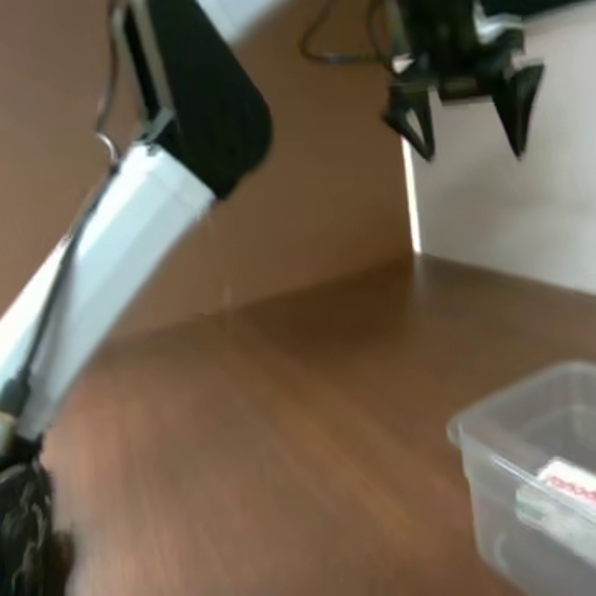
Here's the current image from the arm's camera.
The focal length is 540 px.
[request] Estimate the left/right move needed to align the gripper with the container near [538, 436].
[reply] 16.7 cm to the right
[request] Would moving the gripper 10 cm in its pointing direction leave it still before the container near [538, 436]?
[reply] yes
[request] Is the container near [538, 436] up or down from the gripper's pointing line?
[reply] down
